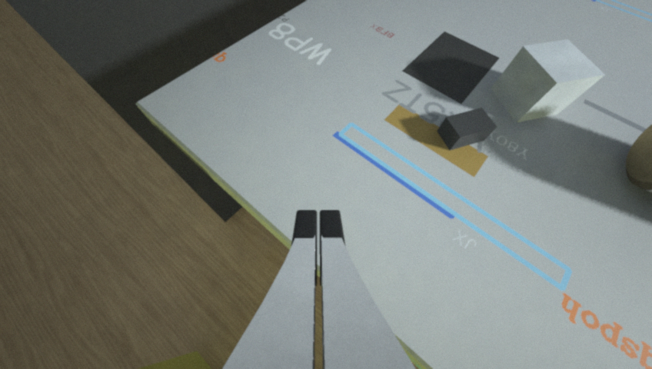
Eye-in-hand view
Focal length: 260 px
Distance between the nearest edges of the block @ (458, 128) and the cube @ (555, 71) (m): 0.038
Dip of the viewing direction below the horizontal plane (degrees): 63
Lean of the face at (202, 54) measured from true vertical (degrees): 0
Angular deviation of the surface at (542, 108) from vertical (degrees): 0
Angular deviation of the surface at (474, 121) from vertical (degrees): 90
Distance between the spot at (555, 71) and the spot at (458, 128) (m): 0.079
